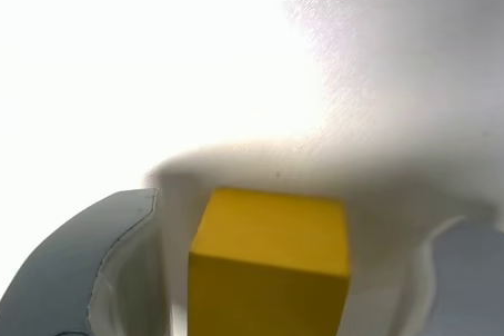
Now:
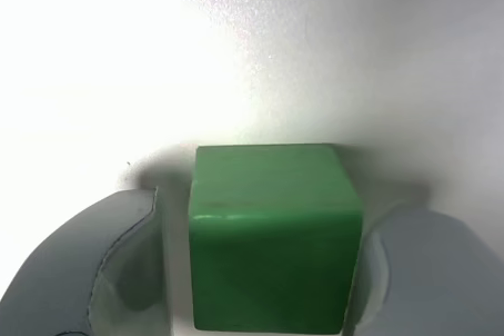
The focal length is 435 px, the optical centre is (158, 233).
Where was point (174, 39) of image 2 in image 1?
out of view
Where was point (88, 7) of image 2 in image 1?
out of view
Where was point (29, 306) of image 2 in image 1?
on the gripper
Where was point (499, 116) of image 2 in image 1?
out of view
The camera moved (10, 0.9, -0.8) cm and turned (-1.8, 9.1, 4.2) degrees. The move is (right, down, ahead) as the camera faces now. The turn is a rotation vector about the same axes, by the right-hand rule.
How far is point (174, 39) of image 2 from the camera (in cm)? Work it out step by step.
In image 1: out of view, so can't triangulate
Estimated depth ≈ 11.7 cm
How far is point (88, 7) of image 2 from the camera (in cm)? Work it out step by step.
In image 1: out of view, so can't triangulate
Estimated depth ≈ 11.5 cm
